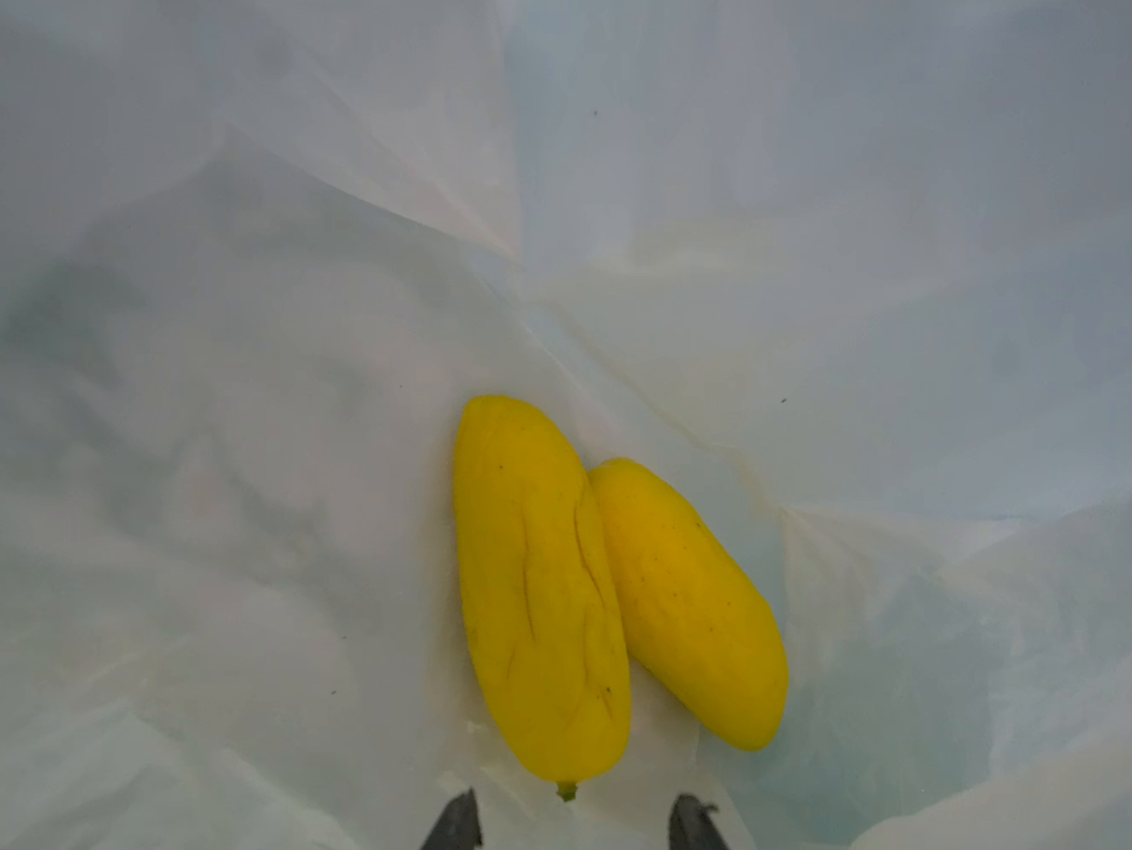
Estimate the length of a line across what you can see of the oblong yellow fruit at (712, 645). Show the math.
Real size ≈ 11.0 cm
Edges: (598, 500), (777, 728)
Size in the image = √((777 − 598)² + (728 − 500)²) = 290 px
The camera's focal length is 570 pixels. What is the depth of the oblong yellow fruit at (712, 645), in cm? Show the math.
Depth = focal length × real size ÷ size in the image = 570 × 11.0 ÷ 290 = 21.6 cm
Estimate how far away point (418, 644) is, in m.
0.188
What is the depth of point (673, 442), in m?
0.303
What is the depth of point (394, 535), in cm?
19.4
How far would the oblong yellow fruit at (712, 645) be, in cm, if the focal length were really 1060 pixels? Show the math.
Depth = focal length × real size ÷ size in the image = 1060 × 11.0 ÷ 290 = 40.2 cm
